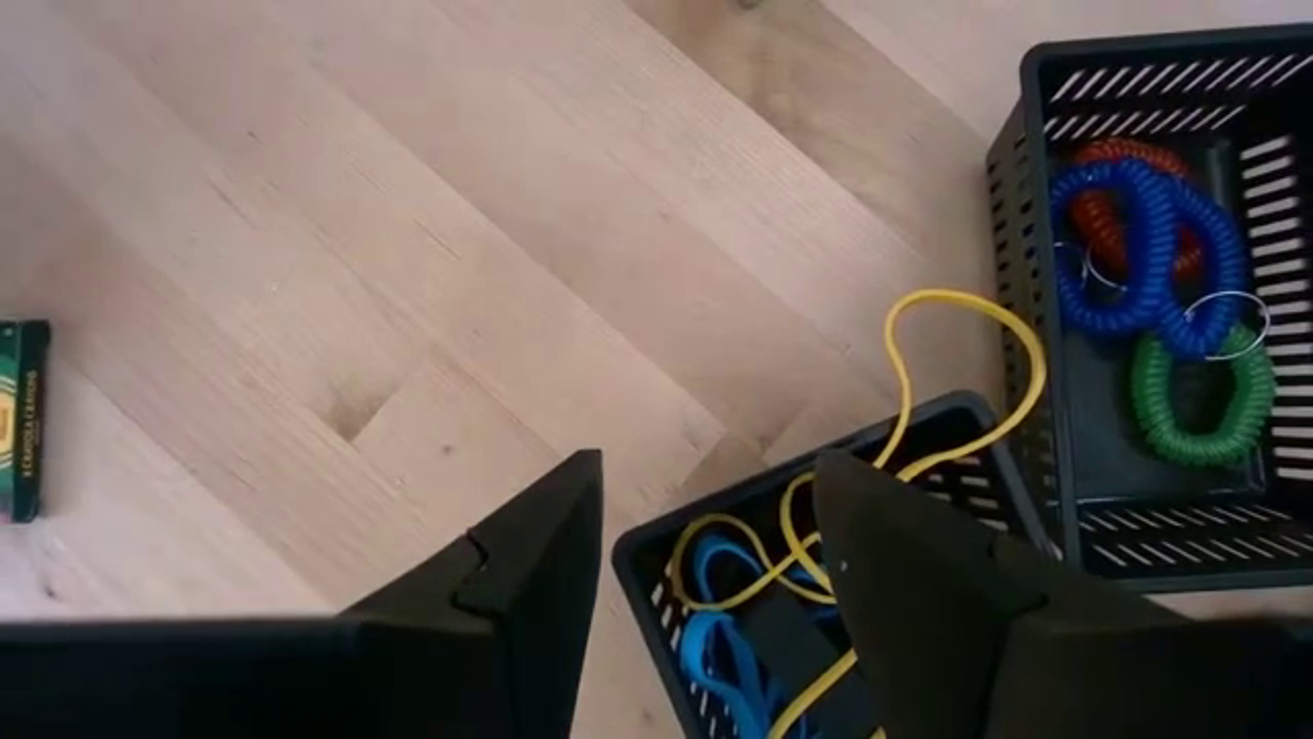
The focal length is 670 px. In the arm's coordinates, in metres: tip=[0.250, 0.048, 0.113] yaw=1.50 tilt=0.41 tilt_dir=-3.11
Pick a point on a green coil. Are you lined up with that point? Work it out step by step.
Green coil: at (1219, 448)
Spot straight below the gripper: (699, 435)
Error right in the picture ≈ 0.175 m
Error up in the picture ≈ -0.004 m
Picture right, in the arm's axes = (cos(yaw), sin(yaw)) = (cos(1.50), sin(1.50)) = (0.071, 0.997)
Picture up, in the arm's axes = (-sin(yaw), cos(yaw)) = (-0.997, 0.071)
Move = error right × picture right + error up × picture up = 0.175 × (0.071, 0.997) + (-0.004) × (-0.997, 0.071) = (0.016, 0.174) m
Goal = tip + move = (0.250, 0.048) + (0.016, 0.174) = (0.266, 0.222) m
Length of the move = √(0.016² + 0.174²) = 0.175 m
Lined up (within 0.02 m)? 0.175 ≥ 0.02, so no
